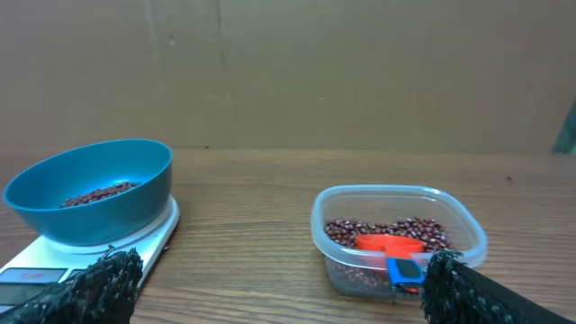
How much further along its pointing direction must the tool tip go to reach the level of the scale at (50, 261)? Tell me briefly.
Answer: About 0.170 m along the axis.
Does the scale lie left or right of the jaws? Tell me briefly.
Answer: I'm going with left.
